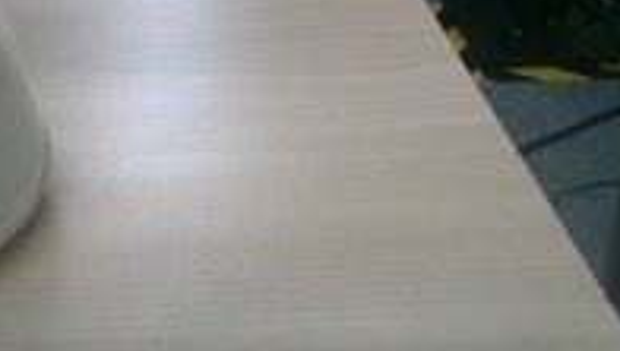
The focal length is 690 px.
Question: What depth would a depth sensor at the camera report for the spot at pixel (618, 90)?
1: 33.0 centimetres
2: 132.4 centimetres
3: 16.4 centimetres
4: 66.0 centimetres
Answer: 2

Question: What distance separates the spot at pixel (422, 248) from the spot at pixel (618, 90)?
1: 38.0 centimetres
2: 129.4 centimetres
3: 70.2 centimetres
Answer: 2

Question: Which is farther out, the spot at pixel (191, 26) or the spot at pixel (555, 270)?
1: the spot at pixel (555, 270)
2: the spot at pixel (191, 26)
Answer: 2

